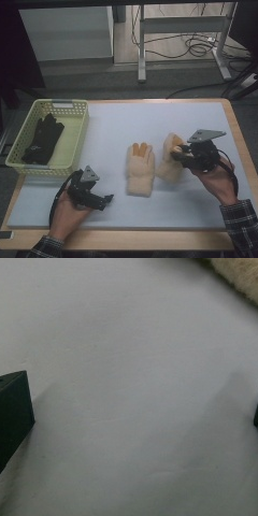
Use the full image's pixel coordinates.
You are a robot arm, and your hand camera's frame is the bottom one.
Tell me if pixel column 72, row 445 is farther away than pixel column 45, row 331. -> No.
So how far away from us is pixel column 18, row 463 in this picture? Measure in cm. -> 9.0
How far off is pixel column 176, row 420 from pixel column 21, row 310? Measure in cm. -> 9.6
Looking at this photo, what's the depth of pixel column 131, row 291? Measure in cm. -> 12.7
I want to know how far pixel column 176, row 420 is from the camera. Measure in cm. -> 9.8
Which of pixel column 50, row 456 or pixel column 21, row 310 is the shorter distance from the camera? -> pixel column 50, row 456
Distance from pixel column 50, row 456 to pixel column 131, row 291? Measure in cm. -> 9.3
